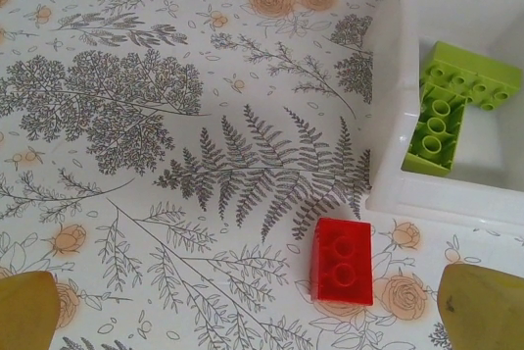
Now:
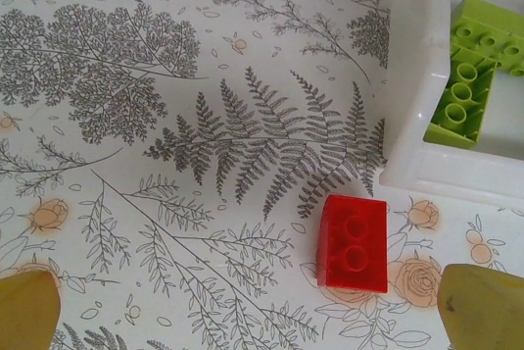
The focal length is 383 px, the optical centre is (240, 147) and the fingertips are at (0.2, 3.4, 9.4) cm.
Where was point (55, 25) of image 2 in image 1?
[74, 68]
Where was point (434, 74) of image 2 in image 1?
[407, 113]
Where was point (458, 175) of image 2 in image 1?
[436, 200]
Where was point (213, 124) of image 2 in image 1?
[215, 155]
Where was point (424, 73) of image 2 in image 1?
[398, 112]
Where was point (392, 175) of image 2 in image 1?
[376, 200]
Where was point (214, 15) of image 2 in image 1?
[216, 58]
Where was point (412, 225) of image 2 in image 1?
[396, 244]
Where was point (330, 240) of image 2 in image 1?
[321, 258]
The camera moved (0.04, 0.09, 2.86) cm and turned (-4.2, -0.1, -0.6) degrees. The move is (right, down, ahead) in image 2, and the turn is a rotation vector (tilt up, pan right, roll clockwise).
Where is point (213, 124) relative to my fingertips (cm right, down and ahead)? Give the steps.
In image 1: (215, 155)
Lens distortion: small
Corrected for the turn = (215, 155) rotated by (4.2, 0.1, 0.6) degrees = (216, 127)
Disparity in x = 216 - 213 = 3 px, too small to triangulate
Depth: about 24.4 cm
Right of the camera = (x - centre x) * depth / focal length = (213 - 240) * 24.4 / 383 = -1.7 cm
Down from the camera = (y - centre y) * depth / focal length = (124 - 147) * 24.4 / 383 = -1.5 cm
From the fingertips = (right, down, depth) - fingertips = (-1.7, -1.5, 24.4) - (0.2, 3.4, 9.4) = (-1.9, -4.9, 15.0) cm
Would closing now pinch that exact spot? no
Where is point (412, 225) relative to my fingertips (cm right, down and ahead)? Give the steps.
In image 1: (396, 244)
Lens distortion: small
Corrected for the turn = (396, 244) rotated by (4.2, 0.1, 0.6) degrees = (393, 216)
Disparity in x = 393 - 412 = -19 px
Pixels from centre = 393 - 240 = 153 px
Depth = (focal length * move right - pixels from centre * move ahead) / disparity = (383 * 0.04 - 153 * 2.86) / (-19) = (15.32 - 437.58) / (-19) = -422.26 / (-19) = 22.2 cm
Right of the camera = (x - centre x) * depth / focal length = (412 - 240) * 22.2 / 383 = 10.0 cm
Down from the camera = (y - centre y) * depth / focal length = (225 - 147) * 22.2 / 383 = 4.5 cm
From the fingertips = (right, down, depth) - fingertips = (10.0, 4.5, 22.2) - (0.2, 3.4, 9.4) = (9.8, 1.1, 12.8) cm
Would closing now pinch that exact spot? no
